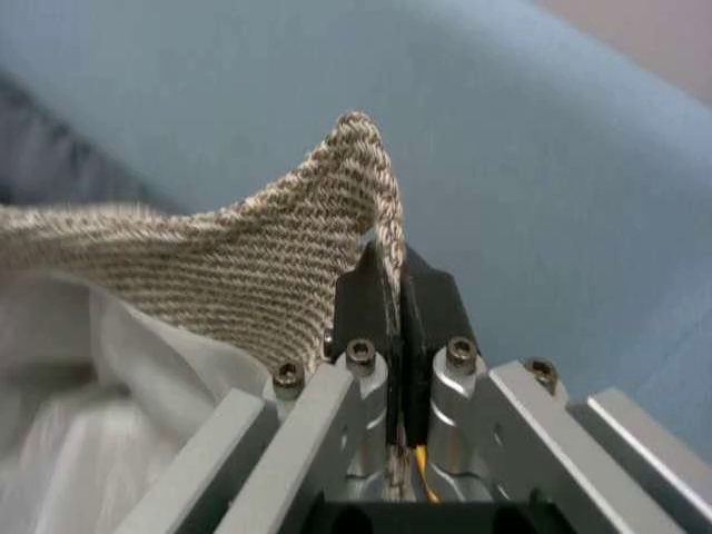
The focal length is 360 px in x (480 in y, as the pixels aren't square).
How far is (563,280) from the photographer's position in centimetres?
42.6

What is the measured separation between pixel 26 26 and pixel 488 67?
0.699m

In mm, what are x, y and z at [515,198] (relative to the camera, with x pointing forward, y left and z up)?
(413, -186, 61)

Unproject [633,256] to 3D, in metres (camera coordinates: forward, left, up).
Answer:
(0.390, -0.306, 0.011)

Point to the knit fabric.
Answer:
(224, 268)

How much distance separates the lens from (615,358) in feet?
1.426

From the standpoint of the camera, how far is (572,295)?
428mm

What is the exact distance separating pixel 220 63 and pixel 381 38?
0.728 feet

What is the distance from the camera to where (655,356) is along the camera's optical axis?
41.8 centimetres

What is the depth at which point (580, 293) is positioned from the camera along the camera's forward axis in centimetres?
42.4

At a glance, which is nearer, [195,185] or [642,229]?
[642,229]

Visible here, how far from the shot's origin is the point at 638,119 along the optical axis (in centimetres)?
36.4

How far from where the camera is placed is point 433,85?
0.399 meters

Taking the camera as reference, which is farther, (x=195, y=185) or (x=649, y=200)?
(x=195, y=185)

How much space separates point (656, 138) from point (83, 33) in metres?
0.748

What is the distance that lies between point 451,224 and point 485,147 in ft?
0.263

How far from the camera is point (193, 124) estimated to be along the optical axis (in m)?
0.529
